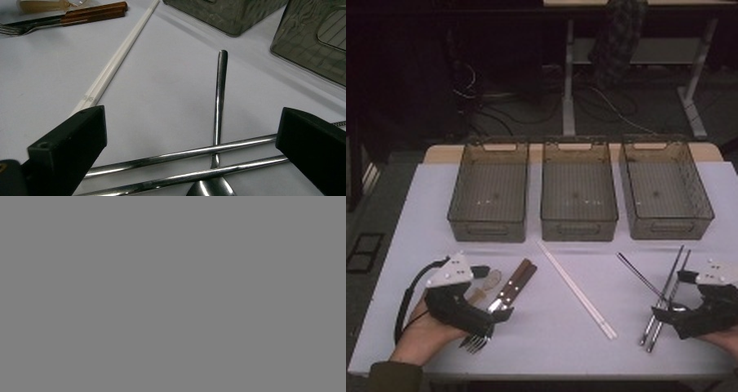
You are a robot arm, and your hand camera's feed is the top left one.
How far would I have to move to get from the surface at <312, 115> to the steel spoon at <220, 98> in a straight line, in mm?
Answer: 85
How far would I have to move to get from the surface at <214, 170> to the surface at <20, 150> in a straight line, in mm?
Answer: 162
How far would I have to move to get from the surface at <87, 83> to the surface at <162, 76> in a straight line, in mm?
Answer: 82
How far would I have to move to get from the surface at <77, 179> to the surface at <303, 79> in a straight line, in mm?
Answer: 198
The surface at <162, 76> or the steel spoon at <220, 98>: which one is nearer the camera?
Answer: steel spoon at <220, 98>
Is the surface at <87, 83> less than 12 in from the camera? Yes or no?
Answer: Yes
